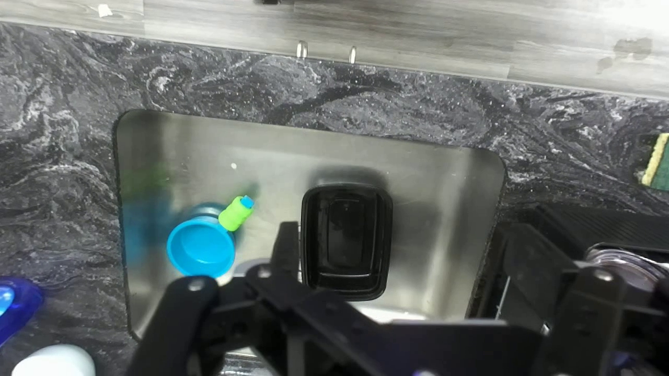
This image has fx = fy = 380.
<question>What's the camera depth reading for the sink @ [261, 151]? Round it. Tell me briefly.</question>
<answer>Maybe 65 centimetres.</answer>
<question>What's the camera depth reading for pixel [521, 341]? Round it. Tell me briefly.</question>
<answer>Maybe 9 centimetres.</answer>
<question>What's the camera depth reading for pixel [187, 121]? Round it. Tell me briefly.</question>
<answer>Maybe 63 centimetres.</answer>
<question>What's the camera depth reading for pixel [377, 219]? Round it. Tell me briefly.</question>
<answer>Maybe 69 centimetres.</answer>
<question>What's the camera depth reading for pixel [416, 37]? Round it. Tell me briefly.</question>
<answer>Maybe 111 centimetres.</answer>
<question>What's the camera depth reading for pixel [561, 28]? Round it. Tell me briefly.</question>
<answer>Maybe 110 centimetres.</answer>
